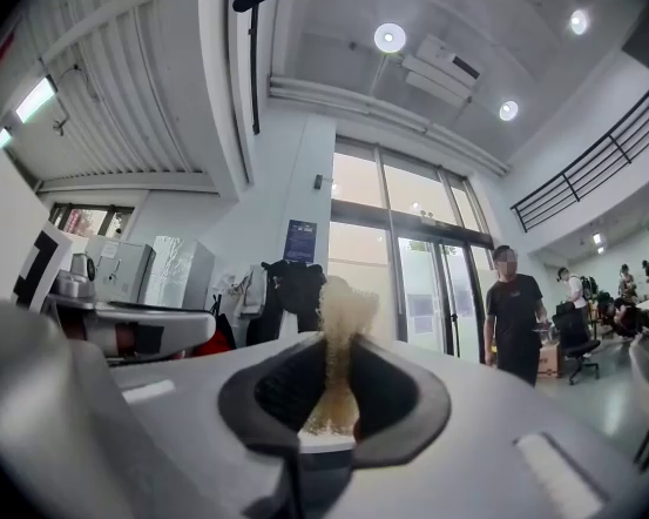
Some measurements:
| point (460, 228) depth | 2.746 m |
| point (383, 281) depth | 2.222 m |
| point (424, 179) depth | 3.227 m |
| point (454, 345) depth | 2.017 m |
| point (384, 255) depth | 2.366 m |
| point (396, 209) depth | 2.670 m |
